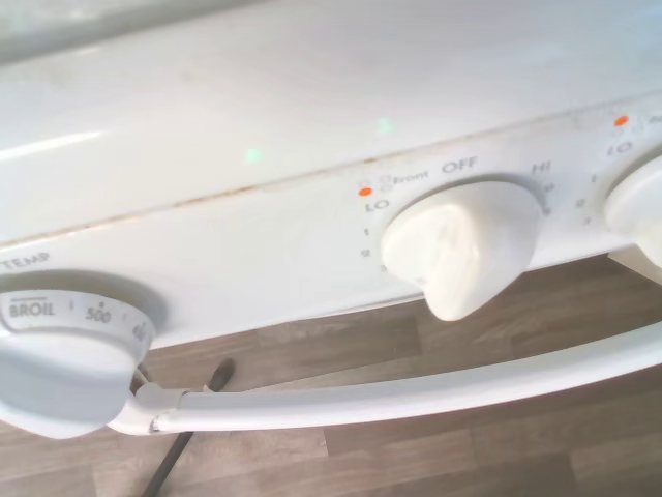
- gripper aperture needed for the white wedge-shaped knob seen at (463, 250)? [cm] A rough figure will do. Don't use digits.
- Five centimetres.
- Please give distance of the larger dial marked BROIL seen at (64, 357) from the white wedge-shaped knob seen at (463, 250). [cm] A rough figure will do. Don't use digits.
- Twelve centimetres.
